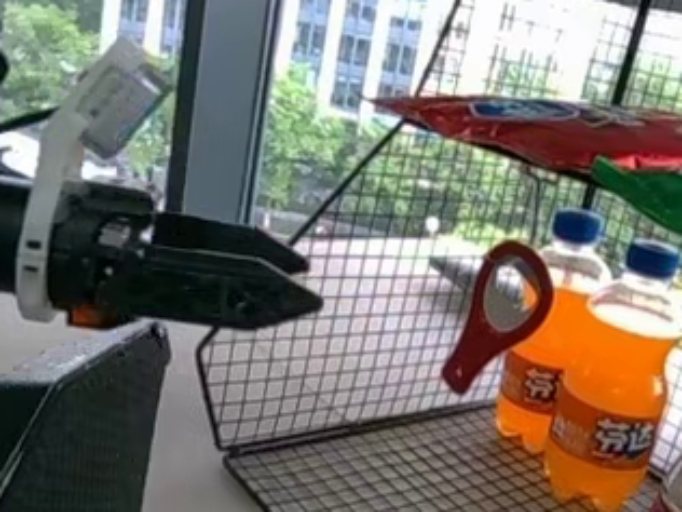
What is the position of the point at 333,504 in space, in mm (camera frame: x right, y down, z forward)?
(-3, 132, 452)

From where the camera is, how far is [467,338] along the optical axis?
0.432 metres

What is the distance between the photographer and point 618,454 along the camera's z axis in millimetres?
453

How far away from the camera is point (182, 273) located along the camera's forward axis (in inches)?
12.94

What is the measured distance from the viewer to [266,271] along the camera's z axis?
331 millimetres

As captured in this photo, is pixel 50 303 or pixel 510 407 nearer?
pixel 50 303

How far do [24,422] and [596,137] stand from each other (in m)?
0.342

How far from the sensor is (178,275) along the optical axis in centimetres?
32.9

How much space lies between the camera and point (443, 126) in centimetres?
39.4

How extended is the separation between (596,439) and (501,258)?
0.400 feet

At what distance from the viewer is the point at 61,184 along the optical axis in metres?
0.340

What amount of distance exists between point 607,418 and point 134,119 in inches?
11.31

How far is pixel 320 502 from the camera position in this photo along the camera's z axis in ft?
1.483

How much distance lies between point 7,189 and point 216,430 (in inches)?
7.63

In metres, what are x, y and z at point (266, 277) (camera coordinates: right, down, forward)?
(-0.028, 0.008, 0.330)

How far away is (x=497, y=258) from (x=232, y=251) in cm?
13.0

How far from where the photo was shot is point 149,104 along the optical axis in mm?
345

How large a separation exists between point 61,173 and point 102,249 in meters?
0.034

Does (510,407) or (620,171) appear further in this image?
(510,407)

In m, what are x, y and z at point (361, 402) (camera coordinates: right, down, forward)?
(0.014, 0.096, 0.553)
